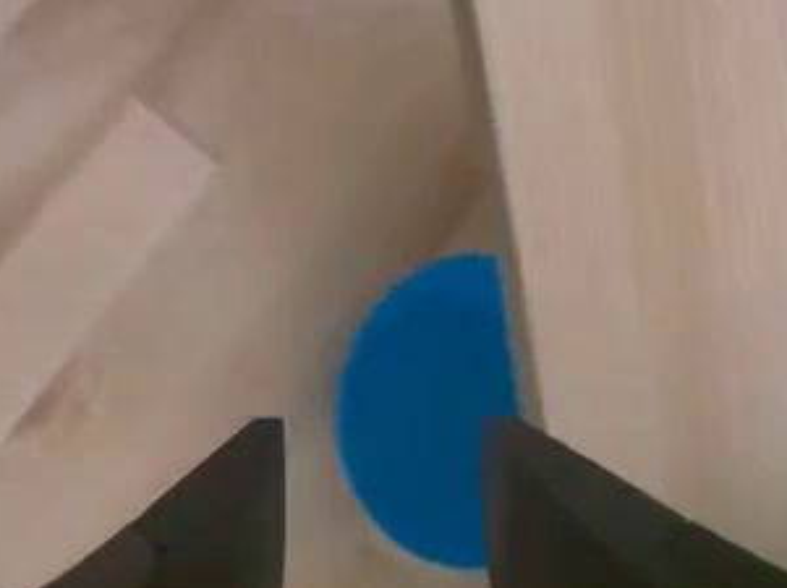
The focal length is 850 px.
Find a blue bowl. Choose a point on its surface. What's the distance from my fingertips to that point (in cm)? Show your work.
Where the fingertips would meet: pixel (389, 450), depth ≈ 10.9 cm
Blue bowl: pixel (427, 388), depth ≈ 35.4 cm
Ahead = object depth − fingertip depth = 35.4 − 10.9 = 24.5 cm
Right of the fingertips ≈ 4.0 cm
Down from the fingertips ≈ 1.6 cm
Total distance = √(ahead² + right² + down²) = √(24.5² + 4.0² + 1.6²) = 24.9 cm
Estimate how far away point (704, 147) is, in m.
0.222
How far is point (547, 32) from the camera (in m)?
0.209
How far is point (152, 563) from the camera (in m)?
0.066
